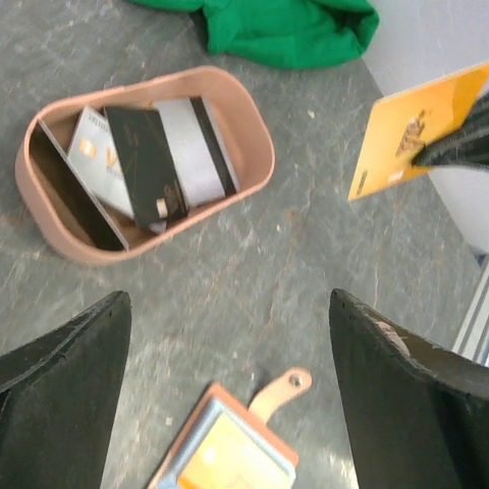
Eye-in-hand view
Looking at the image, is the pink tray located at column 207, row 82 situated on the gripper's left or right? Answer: left
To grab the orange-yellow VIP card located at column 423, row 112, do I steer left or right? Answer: right
